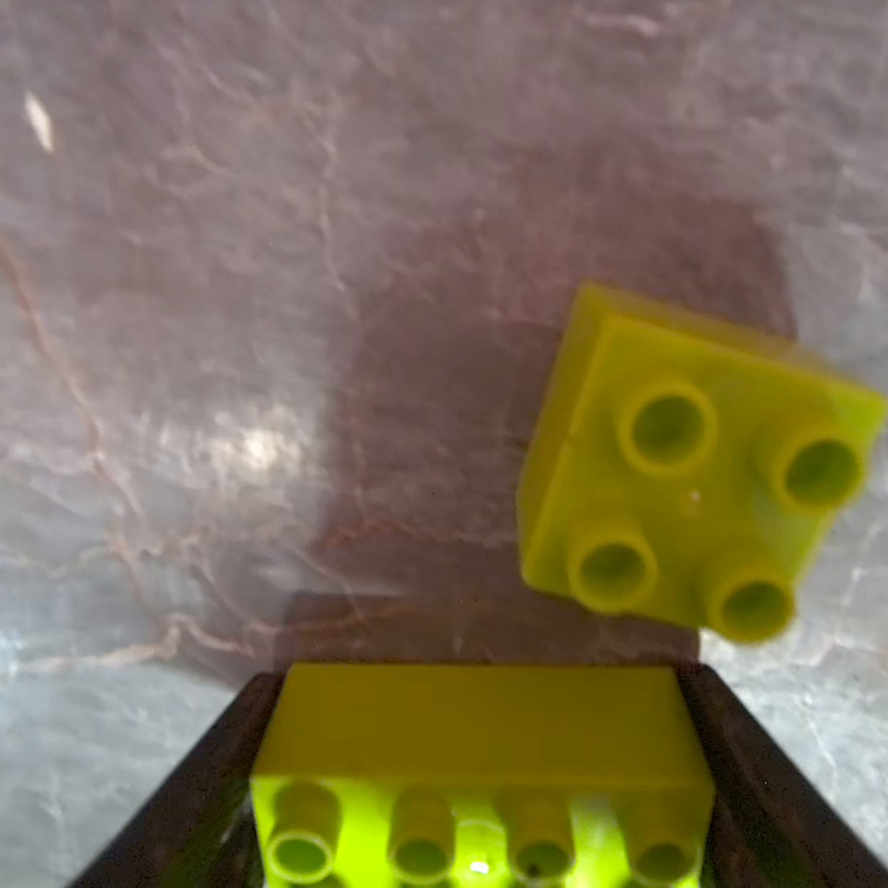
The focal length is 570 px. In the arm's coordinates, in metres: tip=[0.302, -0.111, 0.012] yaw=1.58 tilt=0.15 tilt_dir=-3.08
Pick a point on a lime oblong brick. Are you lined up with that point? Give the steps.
Lime oblong brick: pixel (481, 761)
Where the gripper would land: (480, 698)
Error right in the picture ≈ 0.000 m
Error up in the picture ≈ 0.005 m, after correcting for the viewing angle (in raw pixels, the point is below the landing spot)
Picture right, in the arm's axes = (cos(yaw), sin(yaw)) = (cos(1.58), sin(1.58)) = (-0.009, 1.000)
Picture up, in the arm's axes = (-sin(yaw), cos(yaw)) = (-1.000, -0.009)
Move = error right × picture right + error up × picture up = 0.000 × (-0.009, 1.000) + 0.005 × (-1.000, -0.009) = (-0.005, 0.000) m
Target = tip + move = (0.302, -0.111) + (-0.005, 0.000) = (0.297, -0.111) m
Length of the move = √((-0.005)² + 0.000²) = 0.005 m
Lined up (within 0.02 m)? 0.005 < 0.02, so yes
